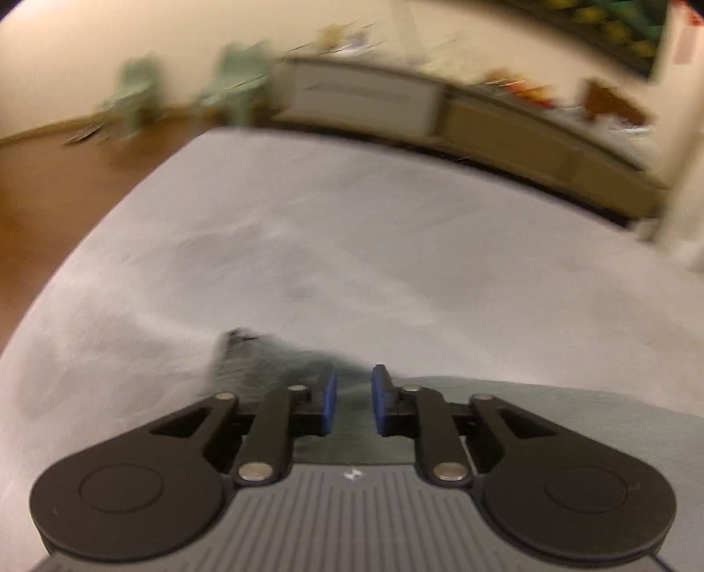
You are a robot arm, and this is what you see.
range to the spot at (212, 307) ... 8.6 in
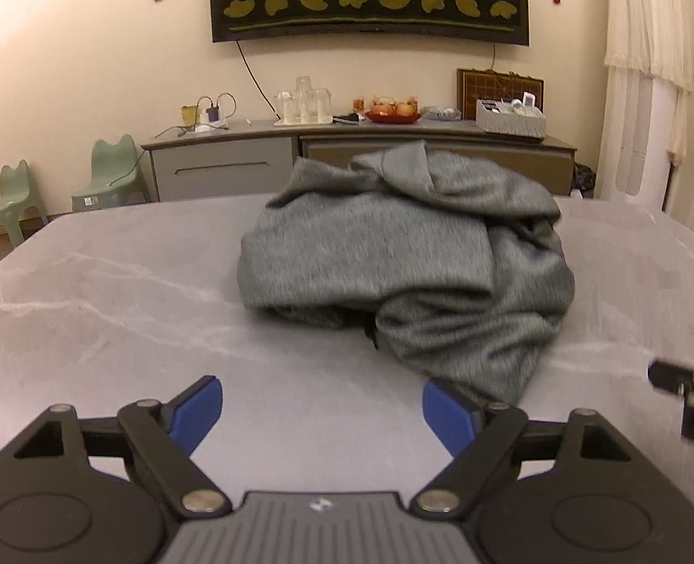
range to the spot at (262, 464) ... 8.6 in
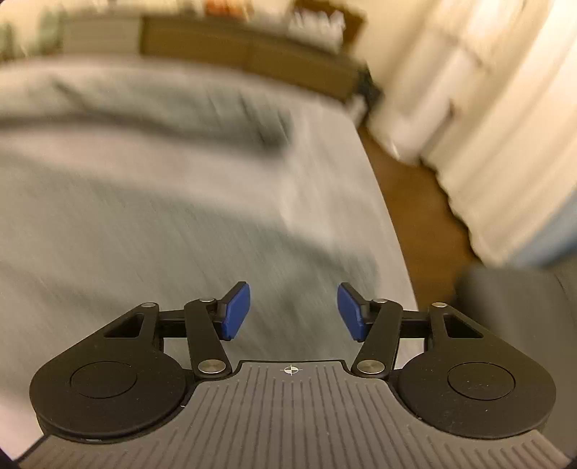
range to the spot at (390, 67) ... 52.6 in
